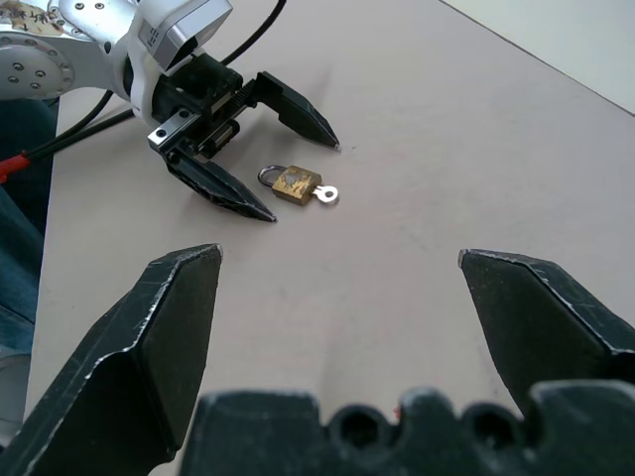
camera to the surface at (40, 154) distance pls
[cm]

31.6 cm.

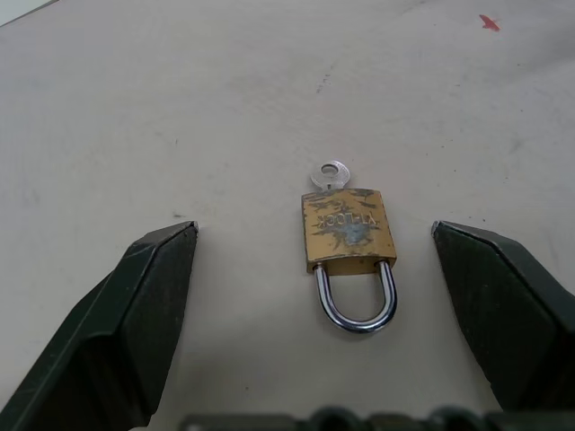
camera to the surface at (371, 241) distance pls
[cm]

9.3 cm.

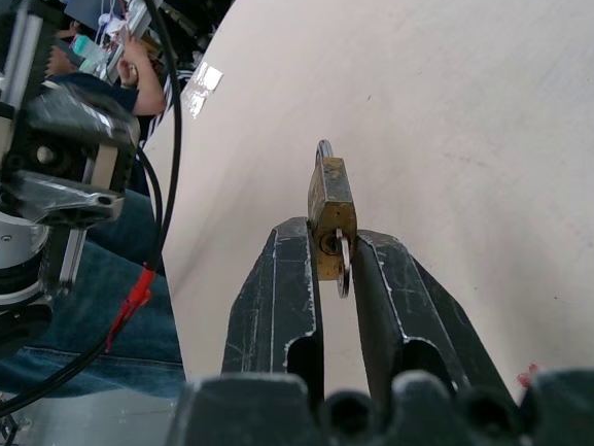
camera to the surface at (583, 203) distance pls
[cm]

13.6 cm.

